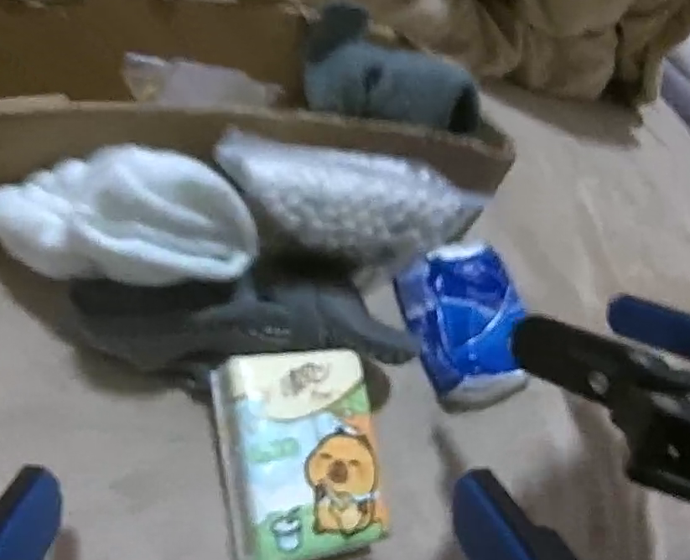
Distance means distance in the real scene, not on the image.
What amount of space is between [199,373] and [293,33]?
0.20 metres

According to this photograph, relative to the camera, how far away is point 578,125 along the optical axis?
540 millimetres

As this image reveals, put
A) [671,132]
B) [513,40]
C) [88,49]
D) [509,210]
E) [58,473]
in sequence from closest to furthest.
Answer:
1. [58,473]
2. [88,49]
3. [509,210]
4. [513,40]
5. [671,132]

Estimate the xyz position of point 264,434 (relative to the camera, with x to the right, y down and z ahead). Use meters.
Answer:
(-0.022, 0.043, 0.138)

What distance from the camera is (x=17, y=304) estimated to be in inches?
6.26

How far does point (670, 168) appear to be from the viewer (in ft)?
2.06

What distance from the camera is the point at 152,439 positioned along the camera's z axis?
15.1 centimetres

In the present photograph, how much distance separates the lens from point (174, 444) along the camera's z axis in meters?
0.15

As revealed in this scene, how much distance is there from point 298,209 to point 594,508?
0.627 ft

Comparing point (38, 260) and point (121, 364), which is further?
point (121, 364)

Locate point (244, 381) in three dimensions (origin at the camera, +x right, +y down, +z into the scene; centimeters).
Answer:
(-2.8, 2.9, 14.3)

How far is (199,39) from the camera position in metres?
0.24

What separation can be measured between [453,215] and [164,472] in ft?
0.41

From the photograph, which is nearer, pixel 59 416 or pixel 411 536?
pixel 59 416

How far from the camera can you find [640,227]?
41.7cm

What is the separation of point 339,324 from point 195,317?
0.150 feet

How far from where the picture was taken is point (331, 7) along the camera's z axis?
0.825ft

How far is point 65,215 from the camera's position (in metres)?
0.13

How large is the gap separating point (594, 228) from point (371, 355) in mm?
277

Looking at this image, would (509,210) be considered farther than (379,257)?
Yes

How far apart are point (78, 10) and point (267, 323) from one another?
19.2 cm

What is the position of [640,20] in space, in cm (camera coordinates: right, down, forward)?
(39.2, -33.6, 52.0)

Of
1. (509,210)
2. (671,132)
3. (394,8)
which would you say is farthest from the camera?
(671,132)
